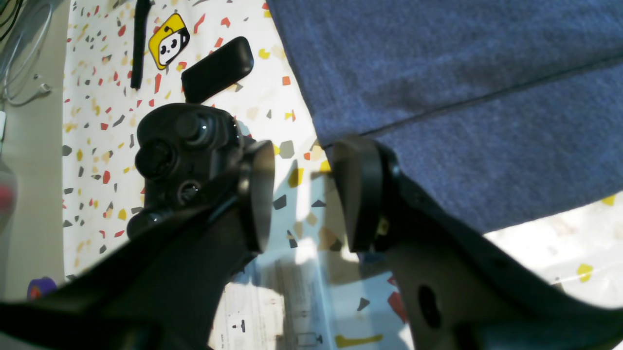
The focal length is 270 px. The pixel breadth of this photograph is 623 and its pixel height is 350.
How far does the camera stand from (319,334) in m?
0.160

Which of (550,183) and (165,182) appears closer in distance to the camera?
(550,183)

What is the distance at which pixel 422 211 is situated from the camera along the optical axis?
2.83 inches

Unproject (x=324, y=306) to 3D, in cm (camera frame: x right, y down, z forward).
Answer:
(0.5, 7.9, 16.1)

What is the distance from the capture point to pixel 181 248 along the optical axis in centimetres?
6.4

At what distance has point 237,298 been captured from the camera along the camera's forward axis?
0.612 ft

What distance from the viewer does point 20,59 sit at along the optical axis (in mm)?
422

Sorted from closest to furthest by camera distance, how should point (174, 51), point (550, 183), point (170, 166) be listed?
point (550, 183) < point (170, 166) < point (174, 51)

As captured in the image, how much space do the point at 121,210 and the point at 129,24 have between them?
219 millimetres

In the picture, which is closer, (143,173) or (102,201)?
(143,173)

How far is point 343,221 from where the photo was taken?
167 mm

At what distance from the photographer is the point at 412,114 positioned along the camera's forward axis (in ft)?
0.523

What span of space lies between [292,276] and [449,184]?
0.365ft

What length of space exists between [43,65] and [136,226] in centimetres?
42.0

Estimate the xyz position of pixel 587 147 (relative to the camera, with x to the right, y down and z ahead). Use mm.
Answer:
(128, -15, 123)

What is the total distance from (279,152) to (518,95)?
146 mm

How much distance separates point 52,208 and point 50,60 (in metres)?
0.232

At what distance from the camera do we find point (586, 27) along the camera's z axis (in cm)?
12.7

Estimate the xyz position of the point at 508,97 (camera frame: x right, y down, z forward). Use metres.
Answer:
(0.103, -0.043, 0.140)

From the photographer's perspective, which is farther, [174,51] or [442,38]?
[174,51]

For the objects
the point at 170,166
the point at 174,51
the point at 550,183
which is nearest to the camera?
the point at 550,183

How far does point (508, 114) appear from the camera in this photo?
139 millimetres

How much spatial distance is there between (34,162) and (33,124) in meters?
0.064
